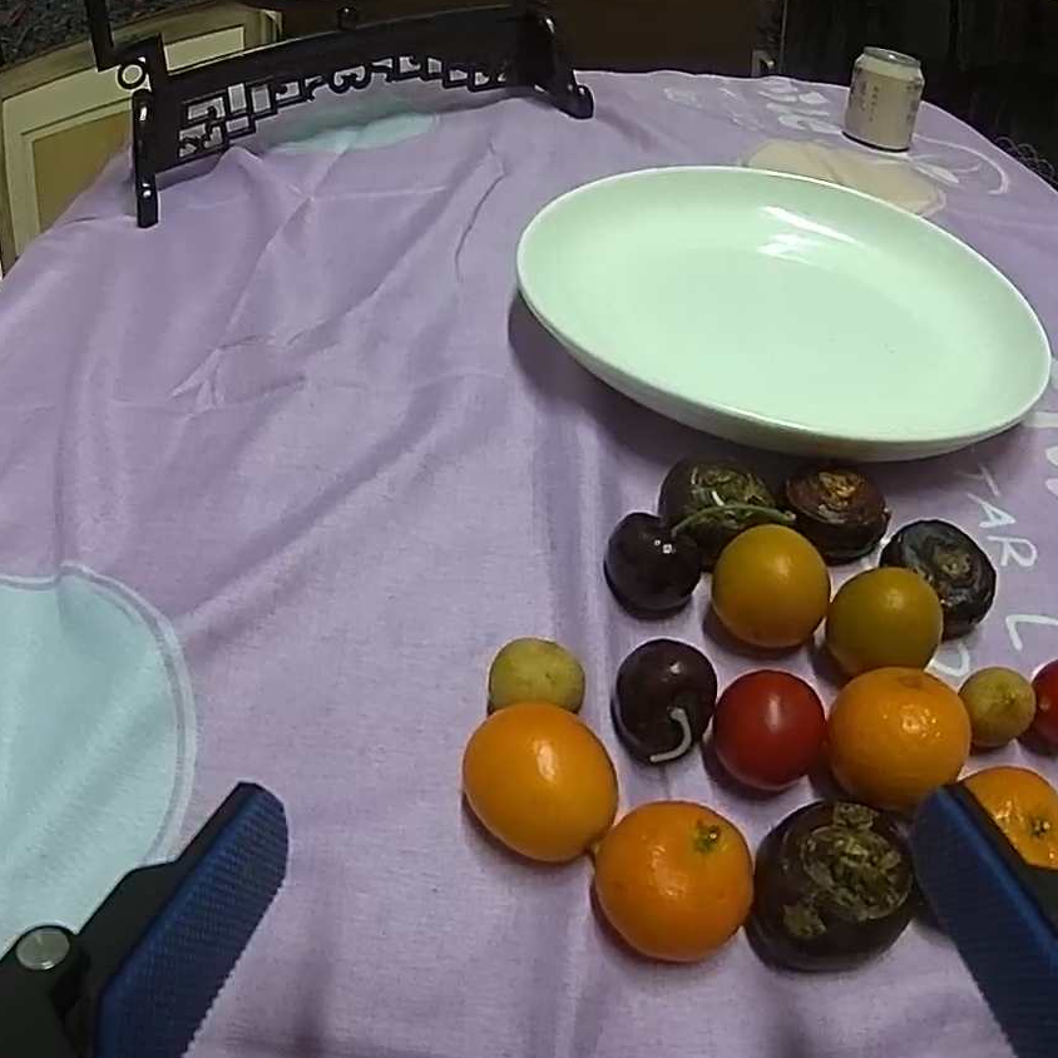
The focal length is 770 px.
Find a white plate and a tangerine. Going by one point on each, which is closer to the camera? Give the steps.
White plate: pixel (774, 312), depth ≈ 35.5 cm
Tangerine: pixel (537, 770), depth ≈ 17.4 cm
Compare the depths: 17.4 < 35.5
Closer: tangerine
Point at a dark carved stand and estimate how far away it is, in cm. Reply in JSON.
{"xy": [189, 114], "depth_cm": 48.1}
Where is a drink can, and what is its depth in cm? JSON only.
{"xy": [885, 97], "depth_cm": 54.7}
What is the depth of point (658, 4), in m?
1.040
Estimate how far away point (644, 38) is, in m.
1.080
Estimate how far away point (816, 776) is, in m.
0.203
